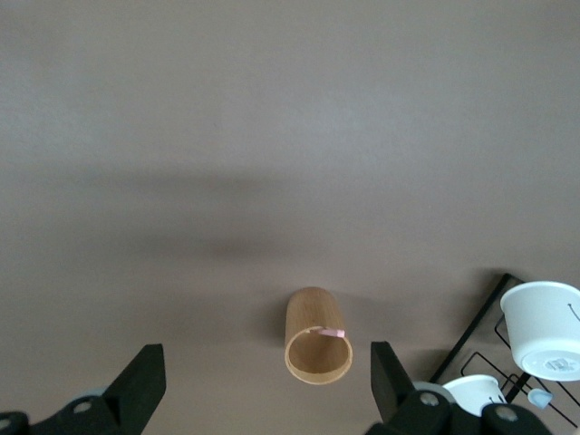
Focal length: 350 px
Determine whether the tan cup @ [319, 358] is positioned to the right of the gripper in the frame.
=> yes
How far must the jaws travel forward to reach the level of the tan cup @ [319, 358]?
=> About 11.7 in, forward only.
